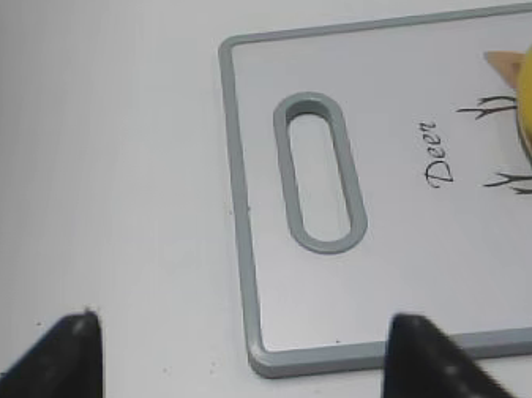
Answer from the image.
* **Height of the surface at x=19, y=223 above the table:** 0cm
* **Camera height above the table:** 32cm
